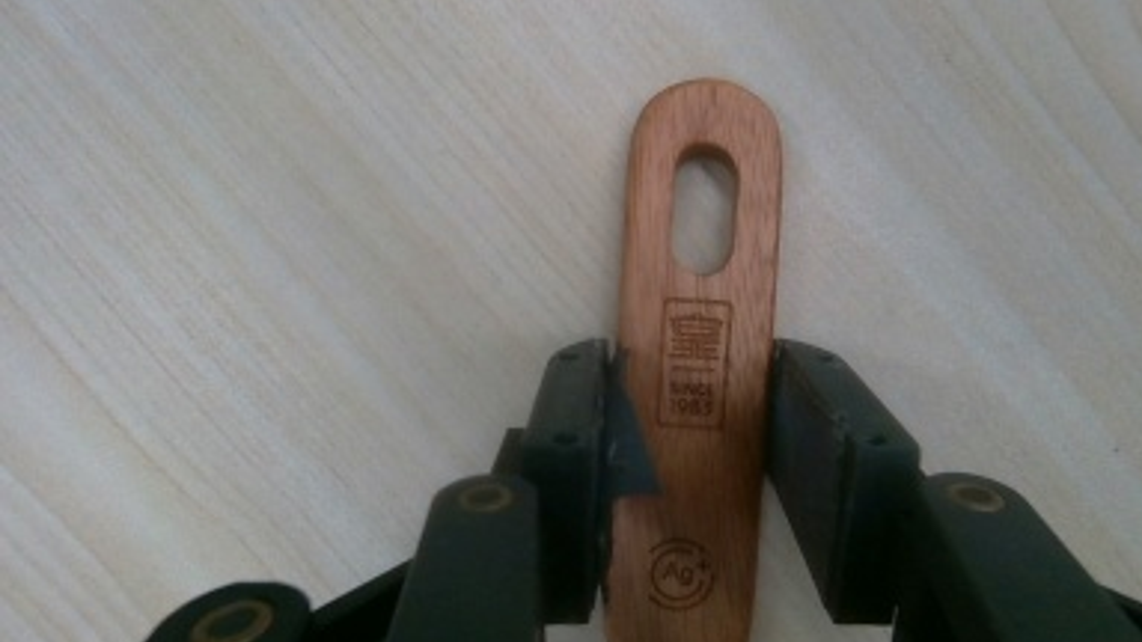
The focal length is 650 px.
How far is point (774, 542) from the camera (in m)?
0.106
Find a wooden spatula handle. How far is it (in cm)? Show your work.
Position in the image: (700, 289)
Endpoints: (629, 389), (766, 396)
Apparent span = √((766 - 629)² + (396 - 389)²) = 137 px
Actual span ≈ 1.9 cm
Depth = focal length × actual span / apparent span = 650 × 1.9 / 137 = 9.0 cm
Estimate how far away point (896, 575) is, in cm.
7.3
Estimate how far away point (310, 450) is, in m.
0.111
